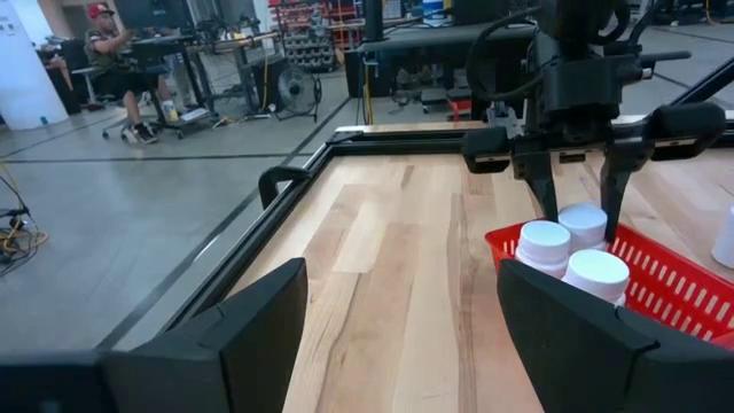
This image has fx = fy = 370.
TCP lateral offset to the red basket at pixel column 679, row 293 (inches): right 8
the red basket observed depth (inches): 10
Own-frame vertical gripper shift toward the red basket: down
